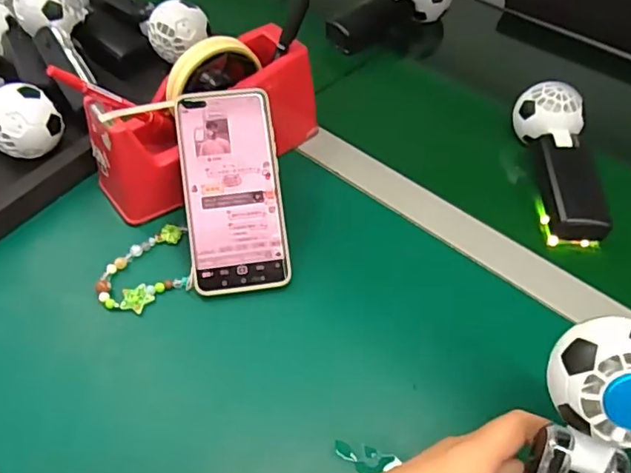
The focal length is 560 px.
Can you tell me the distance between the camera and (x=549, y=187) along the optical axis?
0.489 m

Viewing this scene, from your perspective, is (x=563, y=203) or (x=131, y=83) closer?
(x=563, y=203)

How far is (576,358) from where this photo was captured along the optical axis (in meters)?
0.272

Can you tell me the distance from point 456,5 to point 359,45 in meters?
0.182

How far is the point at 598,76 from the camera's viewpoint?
74.3 cm

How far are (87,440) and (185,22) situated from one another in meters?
0.408

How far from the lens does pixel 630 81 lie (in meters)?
0.747

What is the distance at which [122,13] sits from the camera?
0.608m

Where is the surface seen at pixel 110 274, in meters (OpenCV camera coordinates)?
(-0.164, 0.030, 0.446)

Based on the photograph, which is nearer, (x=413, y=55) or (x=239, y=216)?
(x=239, y=216)

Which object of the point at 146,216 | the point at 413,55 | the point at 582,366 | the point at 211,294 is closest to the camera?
the point at 582,366

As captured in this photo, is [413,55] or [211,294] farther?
[413,55]

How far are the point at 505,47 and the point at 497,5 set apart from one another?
2.17 inches

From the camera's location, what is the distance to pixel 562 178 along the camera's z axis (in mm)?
484

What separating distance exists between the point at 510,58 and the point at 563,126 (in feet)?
0.925

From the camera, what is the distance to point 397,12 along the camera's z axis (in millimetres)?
691

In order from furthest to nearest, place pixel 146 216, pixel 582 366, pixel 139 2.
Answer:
pixel 139 2, pixel 146 216, pixel 582 366

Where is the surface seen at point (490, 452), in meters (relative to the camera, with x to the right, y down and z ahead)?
(0.094, 0.116, 0.299)

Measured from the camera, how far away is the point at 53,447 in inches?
15.14

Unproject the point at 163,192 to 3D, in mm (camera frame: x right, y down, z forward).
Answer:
(-130, -37, 476)

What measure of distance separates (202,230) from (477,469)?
0.259 m

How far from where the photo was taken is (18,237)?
482 mm

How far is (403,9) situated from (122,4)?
33.2 centimetres
